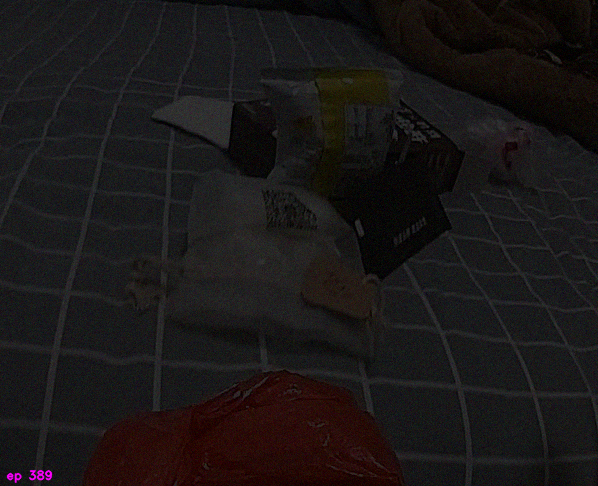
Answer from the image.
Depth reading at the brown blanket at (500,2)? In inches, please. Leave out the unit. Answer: 31.7
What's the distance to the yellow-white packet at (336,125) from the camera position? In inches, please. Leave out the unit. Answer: 12.7
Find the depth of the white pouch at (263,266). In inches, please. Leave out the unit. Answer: 11.0
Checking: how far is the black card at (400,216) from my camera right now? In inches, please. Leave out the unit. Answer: 14.0
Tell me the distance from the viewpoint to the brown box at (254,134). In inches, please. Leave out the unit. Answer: 15.0
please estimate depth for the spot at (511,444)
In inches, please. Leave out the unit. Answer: 10.0
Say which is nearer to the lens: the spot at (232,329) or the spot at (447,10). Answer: spot at (232,329)
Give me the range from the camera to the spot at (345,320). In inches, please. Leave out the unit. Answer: 10.7
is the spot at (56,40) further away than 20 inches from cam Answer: Yep
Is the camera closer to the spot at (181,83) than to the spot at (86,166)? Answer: Nope
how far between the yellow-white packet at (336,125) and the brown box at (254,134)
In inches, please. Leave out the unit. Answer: 3.1
